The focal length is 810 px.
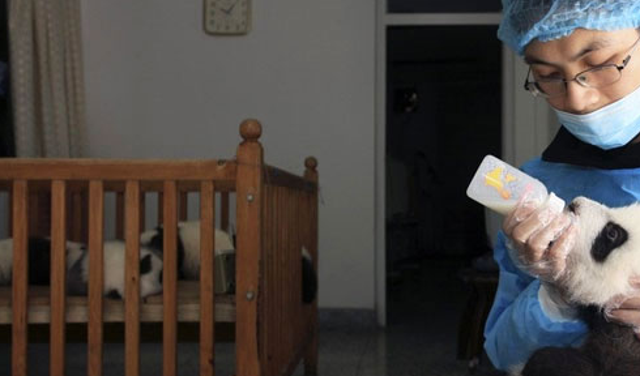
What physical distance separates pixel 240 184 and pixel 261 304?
362mm

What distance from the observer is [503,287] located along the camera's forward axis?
133 centimetres

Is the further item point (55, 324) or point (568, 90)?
point (55, 324)

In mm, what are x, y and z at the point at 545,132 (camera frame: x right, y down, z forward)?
(1366, -337, 4870)

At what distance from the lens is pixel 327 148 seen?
5.05 meters

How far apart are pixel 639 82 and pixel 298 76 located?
13.0 feet

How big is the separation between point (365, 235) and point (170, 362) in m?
2.73

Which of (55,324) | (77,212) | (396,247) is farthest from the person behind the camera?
(396,247)

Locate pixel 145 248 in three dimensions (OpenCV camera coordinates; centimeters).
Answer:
(-62, 21, 293)

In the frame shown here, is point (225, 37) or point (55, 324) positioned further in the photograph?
point (225, 37)

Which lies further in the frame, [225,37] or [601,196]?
[225,37]

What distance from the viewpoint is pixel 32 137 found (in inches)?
169

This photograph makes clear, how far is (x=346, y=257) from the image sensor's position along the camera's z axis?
16.6ft

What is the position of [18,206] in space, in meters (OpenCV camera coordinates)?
(-0.88, 0.05, 2.43)

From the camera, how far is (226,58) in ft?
16.7

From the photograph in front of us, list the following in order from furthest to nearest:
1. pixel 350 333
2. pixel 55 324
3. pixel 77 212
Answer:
1. pixel 350 333
2. pixel 77 212
3. pixel 55 324

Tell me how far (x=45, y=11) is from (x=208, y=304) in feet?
8.55

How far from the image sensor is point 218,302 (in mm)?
2527

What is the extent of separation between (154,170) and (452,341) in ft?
8.93

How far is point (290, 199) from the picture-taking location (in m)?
3.15

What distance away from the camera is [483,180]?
105 cm

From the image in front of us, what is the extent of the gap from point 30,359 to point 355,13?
2.68 m

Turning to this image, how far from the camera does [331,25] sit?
16.4ft
